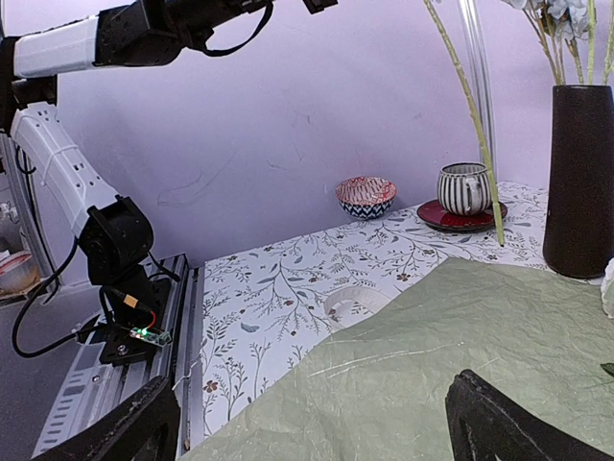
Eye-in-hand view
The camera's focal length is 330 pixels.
> With two side-by-side cameras at this spot, which would have the bigger pixel offset between views: the black vase at <578, 239> or the striped cup at <463, 191>?
a: the striped cup
b: the black vase
b
> Would it be correct to say the striped cup at <463, 191> sits farther from the lens than the black vase at <578, 239>?
a: no
b: yes
b
